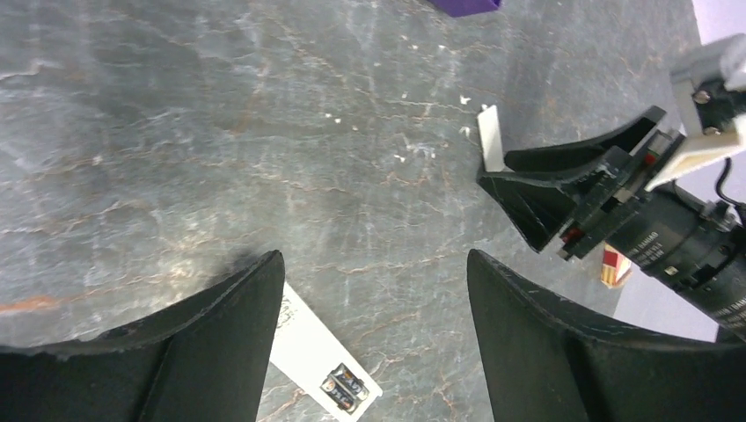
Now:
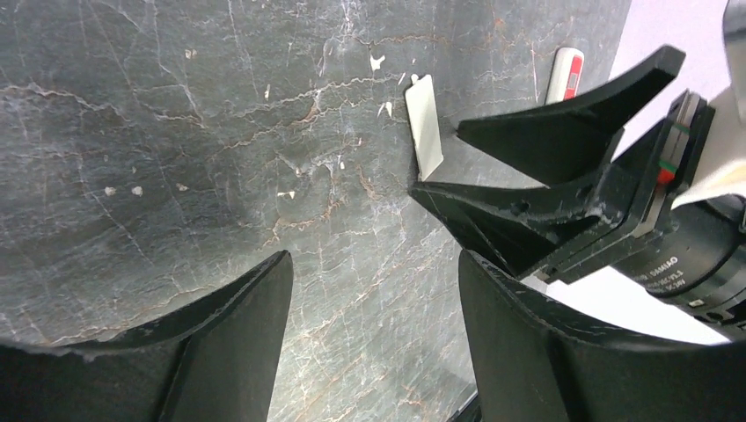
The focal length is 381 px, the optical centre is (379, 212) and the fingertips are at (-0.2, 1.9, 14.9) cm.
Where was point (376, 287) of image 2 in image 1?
[437, 259]
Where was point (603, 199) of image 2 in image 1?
[607, 161]
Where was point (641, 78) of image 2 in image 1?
[635, 124]
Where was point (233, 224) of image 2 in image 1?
[370, 161]
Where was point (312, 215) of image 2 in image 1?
[410, 179]
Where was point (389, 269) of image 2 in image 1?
[448, 250]
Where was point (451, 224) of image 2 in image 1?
[505, 204]
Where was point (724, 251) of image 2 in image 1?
[689, 229]
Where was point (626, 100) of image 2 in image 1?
[626, 140]
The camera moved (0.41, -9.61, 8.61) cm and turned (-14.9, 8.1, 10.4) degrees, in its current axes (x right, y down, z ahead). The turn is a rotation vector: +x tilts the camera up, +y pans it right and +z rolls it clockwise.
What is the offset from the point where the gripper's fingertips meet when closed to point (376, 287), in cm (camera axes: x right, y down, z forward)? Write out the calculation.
Same point in image 1: (437, 259)
Lens distortion: small
Without the rotation = (437, 259) rotated by (14.9, -8.1, -10.4) degrees = (381, 153)
Parallax in y = 153 - 287 = -134 px
Pixels from centre = 153 - 212 = -59 px
Depth = (focal length × move down - pixels from centre × move ahead) / parallax = (381 × (-9.61) - (-59) × 8.61) / (-134) = (-3661.41 - (-507.99)) / (-134) = -3153.42 / (-134) = 23.5 cm
Right of the camera = (x - centre x) × depth / focal length = (376 - 379) × 23.5 / 381 = -0.2 cm
Down from the camera = (y - centre y) × depth / focal length = (287 - 212) × 23.5 / 381 = 4.6 cm
Offset = (right, down, depth) - fingertips = (-0.2, 4.6, 23.5) - (-0.2, 1.9, 14.9) = (0.0, 2.7, 8.6) cm
Would closing now pinch that exact spot? no
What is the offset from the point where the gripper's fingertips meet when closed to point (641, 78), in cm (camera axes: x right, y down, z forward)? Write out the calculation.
Same point in image 1: (635, 124)
Lens distortion: small
Without the rotation = (635, 124) rotated by (14.9, -8.1, -10.4) degrees = (558, -21)
Parallax in y = -21 - 78 = -99 px
Pixels from centre = -21 - 212 = -233 px
Depth = (focal length × move down - pixels from centre × move ahead) / parallax = (381 × (-9.61) - (-233) × 8.61) / (-99) = (-3661.41 - (-2006.13)) / (-99) = -1655.28 / (-99) = 16.7 cm
Right of the camera ≈ 11.7 cm
Down from the camera ≈ -5.9 cm
Offset = (right, down, depth) - fingertips = (11.7, -5.9, 16.7) - (-0.2, 1.9, 14.9) = (11.9, -7.8, 1.8) cm
Would closing now pinch that exact spot? no
